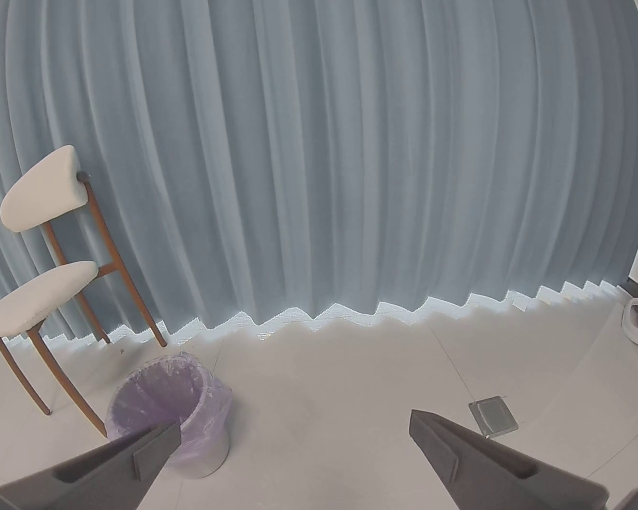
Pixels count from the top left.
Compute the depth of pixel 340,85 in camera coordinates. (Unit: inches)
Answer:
27.1in from the camera.
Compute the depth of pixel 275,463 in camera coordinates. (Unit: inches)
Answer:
17.9in from the camera.
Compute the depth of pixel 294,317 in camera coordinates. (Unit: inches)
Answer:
39.4in from the camera.
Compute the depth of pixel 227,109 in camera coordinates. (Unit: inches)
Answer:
25.5in from the camera.
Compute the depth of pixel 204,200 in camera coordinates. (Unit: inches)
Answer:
30.4in from the camera.
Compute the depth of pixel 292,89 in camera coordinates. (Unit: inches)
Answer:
25.7in from the camera.
